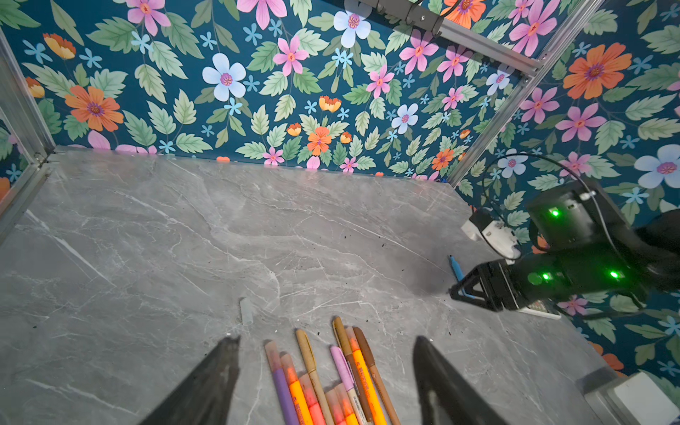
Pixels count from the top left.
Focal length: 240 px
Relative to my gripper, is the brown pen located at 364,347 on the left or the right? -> Right.
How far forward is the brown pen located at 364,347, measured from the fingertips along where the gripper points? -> 195mm.
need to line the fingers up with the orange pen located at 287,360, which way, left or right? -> Left.
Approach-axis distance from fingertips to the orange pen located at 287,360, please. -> 159mm.
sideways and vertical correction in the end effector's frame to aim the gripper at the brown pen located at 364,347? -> Right 67mm; down 268mm.
